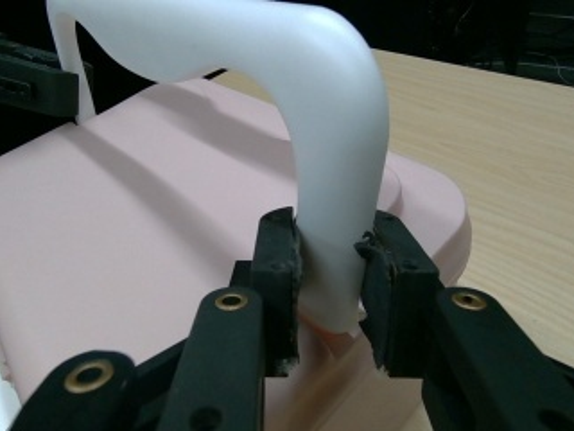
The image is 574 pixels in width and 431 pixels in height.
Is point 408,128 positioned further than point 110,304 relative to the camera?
Yes

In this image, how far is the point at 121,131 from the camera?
0.211 meters

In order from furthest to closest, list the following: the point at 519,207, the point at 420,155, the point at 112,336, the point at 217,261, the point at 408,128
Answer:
the point at 408,128
the point at 420,155
the point at 519,207
the point at 217,261
the point at 112,336

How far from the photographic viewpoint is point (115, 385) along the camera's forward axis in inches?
2.12

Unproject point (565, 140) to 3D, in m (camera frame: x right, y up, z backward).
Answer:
(0.269, 0.072, -0.370)

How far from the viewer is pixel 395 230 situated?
89 mm

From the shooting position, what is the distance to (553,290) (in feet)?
0.859

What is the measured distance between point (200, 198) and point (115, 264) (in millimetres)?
46

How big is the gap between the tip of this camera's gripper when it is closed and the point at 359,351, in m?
0.032

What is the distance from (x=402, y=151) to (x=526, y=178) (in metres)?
0.115

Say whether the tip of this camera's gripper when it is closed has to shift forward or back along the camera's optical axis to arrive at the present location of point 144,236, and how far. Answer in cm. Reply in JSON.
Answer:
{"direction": "forward", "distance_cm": 3.2}

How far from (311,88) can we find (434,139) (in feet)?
1.207

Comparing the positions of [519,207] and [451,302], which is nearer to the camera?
[451,302]

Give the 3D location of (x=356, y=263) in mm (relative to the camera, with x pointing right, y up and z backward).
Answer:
(16, -11, -90)

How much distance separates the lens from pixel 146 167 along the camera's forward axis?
0.185 meters

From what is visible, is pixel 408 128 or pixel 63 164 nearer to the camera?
pixel 63 164

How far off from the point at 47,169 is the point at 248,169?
0.333 ft

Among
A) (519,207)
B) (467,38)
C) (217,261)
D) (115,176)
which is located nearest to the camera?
(217,261)

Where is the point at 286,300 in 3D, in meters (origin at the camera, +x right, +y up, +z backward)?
(0.000, -0.016, -0.072)

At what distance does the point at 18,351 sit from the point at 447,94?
19.10 inches

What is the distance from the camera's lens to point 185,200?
163mm

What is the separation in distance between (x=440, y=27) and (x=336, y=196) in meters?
1.959

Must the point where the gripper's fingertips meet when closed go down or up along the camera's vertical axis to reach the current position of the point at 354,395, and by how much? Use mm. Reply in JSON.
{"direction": "down", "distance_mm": 41}

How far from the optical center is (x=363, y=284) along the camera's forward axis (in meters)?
0.092

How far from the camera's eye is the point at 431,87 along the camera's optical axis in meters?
0.484

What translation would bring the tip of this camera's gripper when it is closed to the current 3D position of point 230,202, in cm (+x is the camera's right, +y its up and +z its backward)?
(-3.3, 1.2, -4.6)

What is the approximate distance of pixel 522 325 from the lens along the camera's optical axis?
9.78 inches
